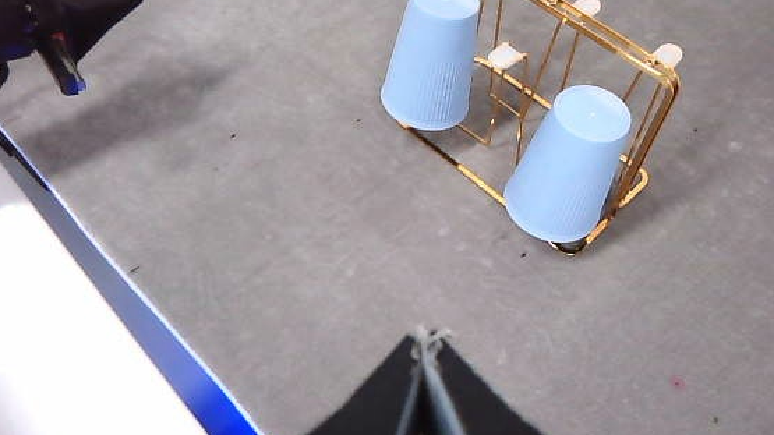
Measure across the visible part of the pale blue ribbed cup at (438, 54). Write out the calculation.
True size ≈ 6.4 cm
Edge pixels: (393, 49), (472, 58)
Size in pixels = √((472 - 393)² + (58 - 49)²) = 80 px
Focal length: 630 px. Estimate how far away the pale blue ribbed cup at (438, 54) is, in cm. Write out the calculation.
Distance from the camera = focal length × true size / size in pixels = 630 × 6.4 / 80 = 50.4 cm
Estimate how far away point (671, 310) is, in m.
0.525
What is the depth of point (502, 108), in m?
0.635
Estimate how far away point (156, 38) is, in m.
0.658
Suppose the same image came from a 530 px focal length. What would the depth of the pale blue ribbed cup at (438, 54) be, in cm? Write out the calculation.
Distance from the camera = focal length × true size / size in pixels = 530 × 6.4 / 80 = 42.4 cm
